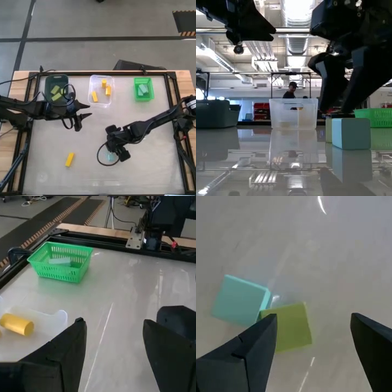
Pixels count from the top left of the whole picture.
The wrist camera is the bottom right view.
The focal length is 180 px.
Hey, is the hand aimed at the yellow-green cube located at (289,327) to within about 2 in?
yes

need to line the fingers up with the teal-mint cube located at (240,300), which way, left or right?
left

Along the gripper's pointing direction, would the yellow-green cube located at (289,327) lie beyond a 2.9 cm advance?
no

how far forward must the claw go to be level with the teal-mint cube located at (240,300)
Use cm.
1.4

